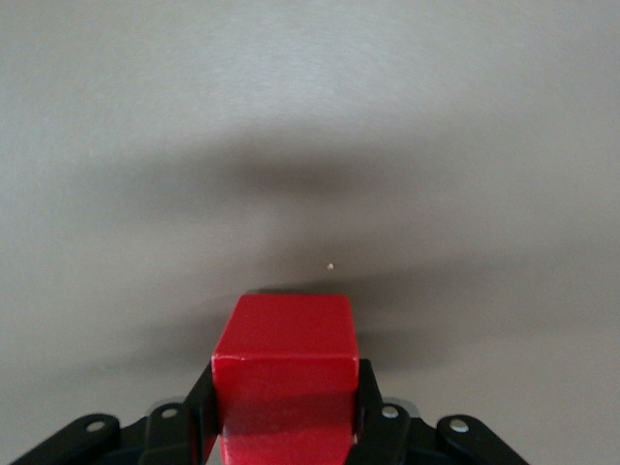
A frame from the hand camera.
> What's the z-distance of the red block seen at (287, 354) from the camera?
Its depth is about 12.5 centimeters.
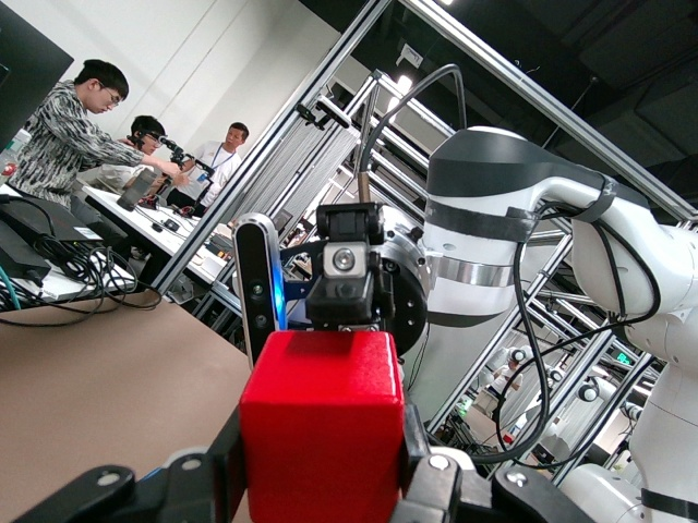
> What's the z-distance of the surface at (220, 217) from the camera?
Its depth is about 120.7 centimeters.
